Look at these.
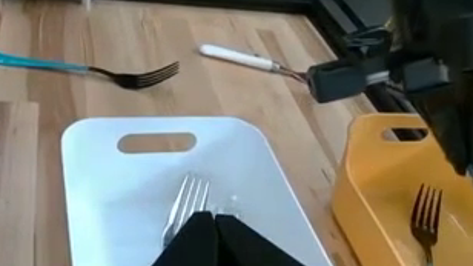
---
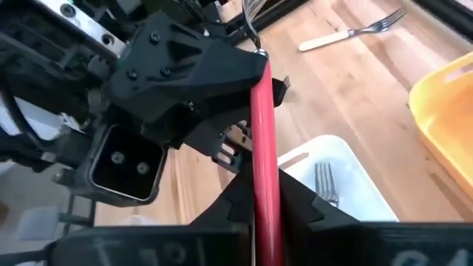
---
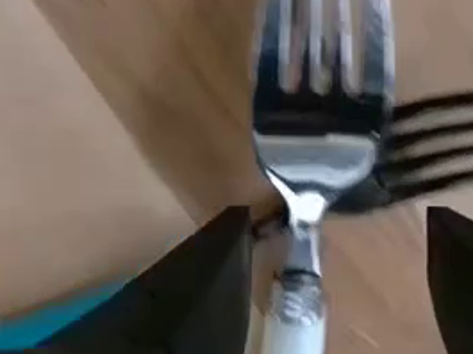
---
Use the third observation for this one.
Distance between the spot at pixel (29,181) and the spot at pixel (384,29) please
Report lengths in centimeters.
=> about 8.1 cm
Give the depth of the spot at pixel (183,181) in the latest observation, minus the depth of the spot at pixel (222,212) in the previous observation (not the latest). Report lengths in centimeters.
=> 6.5 cm
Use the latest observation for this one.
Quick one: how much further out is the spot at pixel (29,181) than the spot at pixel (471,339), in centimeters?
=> about 4.6 cm
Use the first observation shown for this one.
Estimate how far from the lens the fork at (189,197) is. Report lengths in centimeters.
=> about 36.6 cm
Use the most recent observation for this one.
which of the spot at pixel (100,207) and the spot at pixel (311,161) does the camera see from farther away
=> the spot at pixel (100,207)
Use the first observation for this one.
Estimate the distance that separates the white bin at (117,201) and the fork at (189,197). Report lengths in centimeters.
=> about 5.4 cm
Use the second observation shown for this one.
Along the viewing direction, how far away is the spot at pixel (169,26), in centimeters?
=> about 13.3 cm
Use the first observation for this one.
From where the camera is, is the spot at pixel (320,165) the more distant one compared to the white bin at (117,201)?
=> yes
